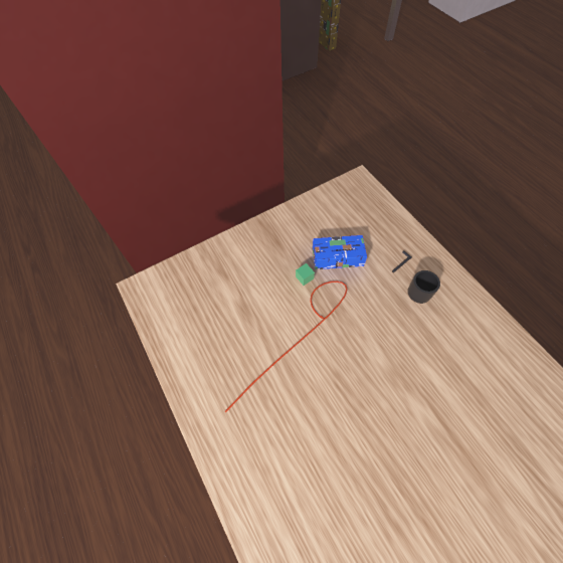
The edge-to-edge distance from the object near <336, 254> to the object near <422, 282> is 0.082 meters.
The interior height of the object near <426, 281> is 0.032 meters.
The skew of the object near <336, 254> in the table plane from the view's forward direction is 88 degrees.
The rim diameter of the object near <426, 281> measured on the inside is 0.035 meters.
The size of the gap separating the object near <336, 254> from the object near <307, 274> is 0.013 meters.
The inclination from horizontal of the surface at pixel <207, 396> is 0 degrees.
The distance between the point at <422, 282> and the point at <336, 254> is 0.154 meters.
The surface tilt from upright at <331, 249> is 90 degrees.
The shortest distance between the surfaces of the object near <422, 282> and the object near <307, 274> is 0.160 meters.
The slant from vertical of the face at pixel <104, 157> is 0 degrees.
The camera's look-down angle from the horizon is 61 degrees.
